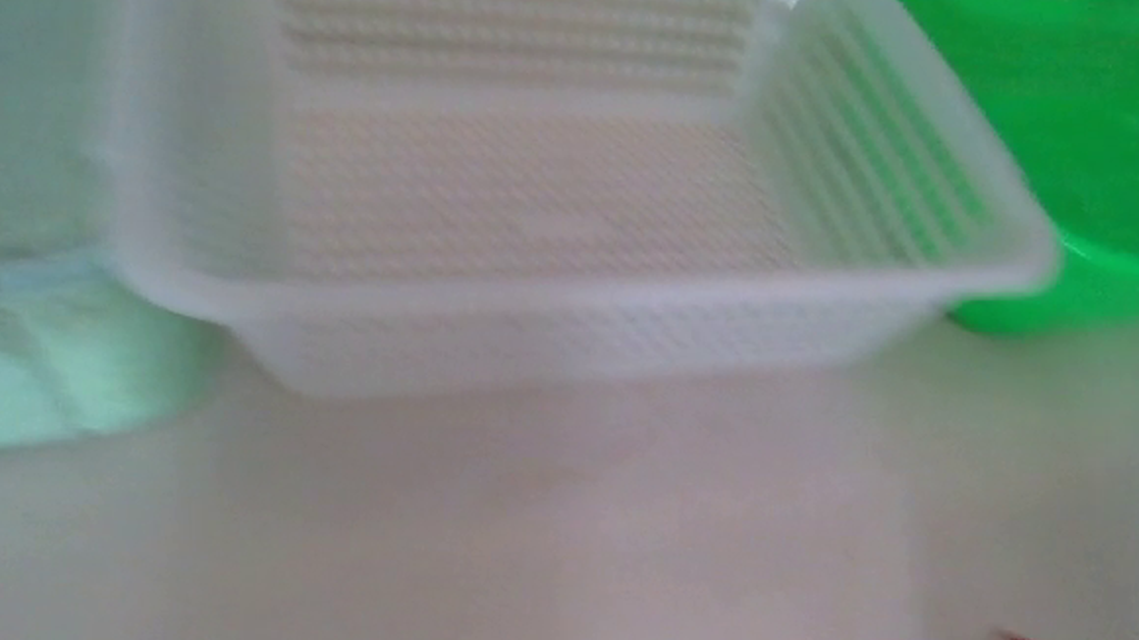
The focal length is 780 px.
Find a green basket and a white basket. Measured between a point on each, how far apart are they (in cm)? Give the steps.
Green basket: pixel (1102, 71), depth ~ 57.7 cm
White basket: pixel (431, 171), depth ~ 39.2 cm
Gap across the image ~ 48.2 cm
Depth gap = 57.7 - 39.2 = 18.5 cm
Total distance = sqrt(gap across the image**2 + depth gap**2) = sqrt(48.2**2 + 18.5**2) = 51.6 cm
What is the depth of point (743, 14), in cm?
44.1
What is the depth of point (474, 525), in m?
0.30
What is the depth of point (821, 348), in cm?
36.0
